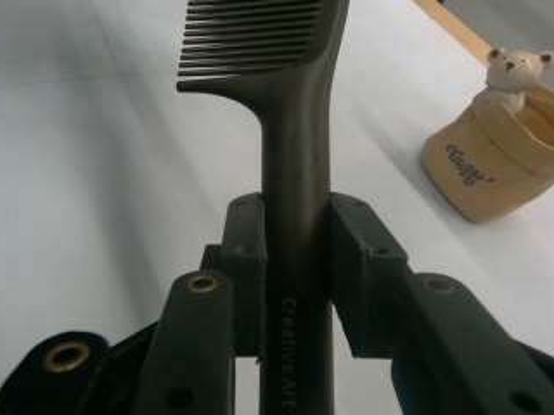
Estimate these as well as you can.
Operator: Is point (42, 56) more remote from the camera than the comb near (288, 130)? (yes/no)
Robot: Yes
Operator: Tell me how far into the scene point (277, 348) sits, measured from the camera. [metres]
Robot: Looks like 0.081 m.
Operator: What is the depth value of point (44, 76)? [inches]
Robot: Around 10.1 in.
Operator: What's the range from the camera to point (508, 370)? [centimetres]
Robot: 5.1 cm or so.
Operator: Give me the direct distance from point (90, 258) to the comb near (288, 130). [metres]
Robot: 0.152 m or so.
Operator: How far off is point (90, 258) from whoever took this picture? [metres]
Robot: 0.194 m.
